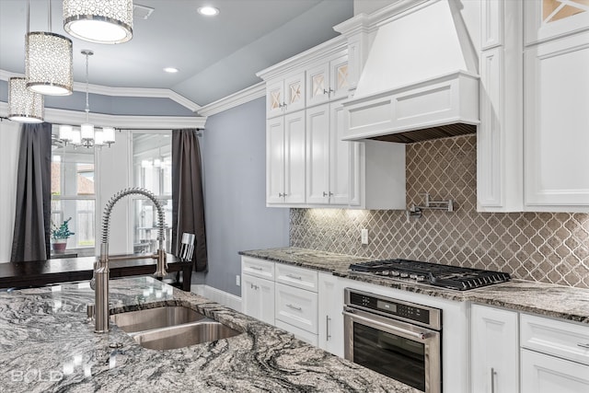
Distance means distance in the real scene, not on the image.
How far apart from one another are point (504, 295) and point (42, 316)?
2.13 m

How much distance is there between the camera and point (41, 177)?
546 cm

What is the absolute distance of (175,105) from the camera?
6.32m

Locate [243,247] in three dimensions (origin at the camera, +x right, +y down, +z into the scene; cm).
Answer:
(-62, 62, 541)

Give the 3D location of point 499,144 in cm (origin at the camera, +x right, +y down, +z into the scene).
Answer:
(110, -28, 239)

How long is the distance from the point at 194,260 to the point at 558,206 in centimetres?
485

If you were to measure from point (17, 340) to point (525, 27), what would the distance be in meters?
2.73

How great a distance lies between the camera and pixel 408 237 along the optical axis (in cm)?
333

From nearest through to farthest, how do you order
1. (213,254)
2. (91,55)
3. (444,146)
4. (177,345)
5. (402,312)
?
(177,345) → (402,312) → (444,146) → (91,55) → (213,254)

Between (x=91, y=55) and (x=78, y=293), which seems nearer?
(x=78, y=293)

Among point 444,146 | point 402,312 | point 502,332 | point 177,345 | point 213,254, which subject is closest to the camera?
point 177,345

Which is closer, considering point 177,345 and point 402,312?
point 177,345

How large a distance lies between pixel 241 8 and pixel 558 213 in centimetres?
272

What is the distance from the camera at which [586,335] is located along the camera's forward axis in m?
1.85

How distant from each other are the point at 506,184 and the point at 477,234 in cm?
58

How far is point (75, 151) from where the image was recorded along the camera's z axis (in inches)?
236

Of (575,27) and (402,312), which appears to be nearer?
(575,27)

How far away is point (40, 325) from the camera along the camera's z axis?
1727 mm

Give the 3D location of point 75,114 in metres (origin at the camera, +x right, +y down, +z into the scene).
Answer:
(-2.88, -1.08, 5.82)

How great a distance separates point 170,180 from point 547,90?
5190mm

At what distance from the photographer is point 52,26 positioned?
154 inches

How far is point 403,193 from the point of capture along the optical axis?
3.36 m

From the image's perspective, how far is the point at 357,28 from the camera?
317 centimetres
